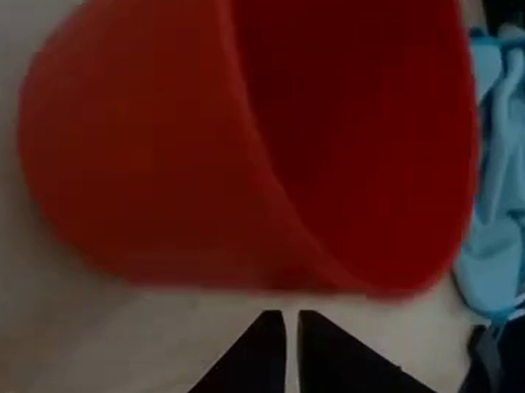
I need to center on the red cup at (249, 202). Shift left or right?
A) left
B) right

A

